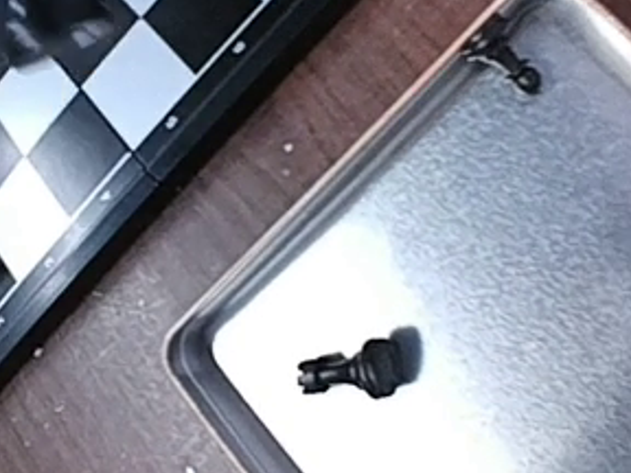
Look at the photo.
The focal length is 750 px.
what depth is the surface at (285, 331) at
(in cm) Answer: 22.8 cm
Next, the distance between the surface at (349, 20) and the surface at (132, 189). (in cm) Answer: 8.8 cm
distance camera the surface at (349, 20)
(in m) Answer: 0.229 m
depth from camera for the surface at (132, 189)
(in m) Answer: 0.233 m
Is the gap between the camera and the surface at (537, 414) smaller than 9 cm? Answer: No
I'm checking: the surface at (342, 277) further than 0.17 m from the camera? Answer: Yes
